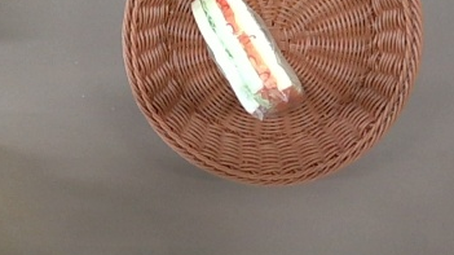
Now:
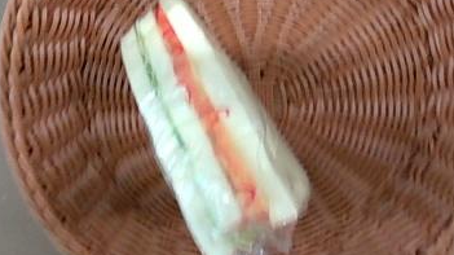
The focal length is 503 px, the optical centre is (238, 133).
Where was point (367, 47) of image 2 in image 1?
[334, 6]
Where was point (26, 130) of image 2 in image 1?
[138, 56]
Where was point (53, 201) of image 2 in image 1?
[152, 99]
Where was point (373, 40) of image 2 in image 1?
[337, 2]
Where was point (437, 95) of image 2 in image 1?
[378, 34]
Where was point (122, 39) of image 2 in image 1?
[191, 4]
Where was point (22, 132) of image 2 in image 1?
[136, 58]
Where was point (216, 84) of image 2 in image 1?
[248, 23]
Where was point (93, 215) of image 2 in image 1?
[174, 111]
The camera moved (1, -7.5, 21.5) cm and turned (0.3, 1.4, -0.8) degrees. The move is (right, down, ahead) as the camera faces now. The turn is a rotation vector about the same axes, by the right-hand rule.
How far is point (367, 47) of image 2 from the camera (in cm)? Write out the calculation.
Same point in image 1: (334, 6)
Lens distortion: small
With the camera's turn undone = (334, 6) rotated by (-0.3, -1.4, 0.8) degrees = (323, 11)
Disparity in x = 323 − 367 = -44 px
Pixels from centre = 323 − 238 = 85 px
Depth = (focal length × move right − pixels from centre × move ahead) ÷ disparity = (503 × 1 − 85 × 21.5) ÷ (-44) = (503 − 1827.5) ÷ (-44) = -1324.5 ÷ (-44) = 30.1 cm
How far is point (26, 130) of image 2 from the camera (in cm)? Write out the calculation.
Same point in image 1: (138, 56)
Lens distortion: small
With the camera's turn undone = (138, 56) rotated by (-0.3, -1.4, 0.8) degrees = (126, 57)
Disparity in x = 126 − 26 = 100 px
Pixels from centre = 126 − 238 = -112 px
Depth = (focal length × move right − pixels from centre × move ahead) ÷ disparity = (503 × 1 − (-112) × 21.5) ÷ 100 = (503 − (-2408)) ÷ 100 = 2911 ÷ 100 = 29.1 cm
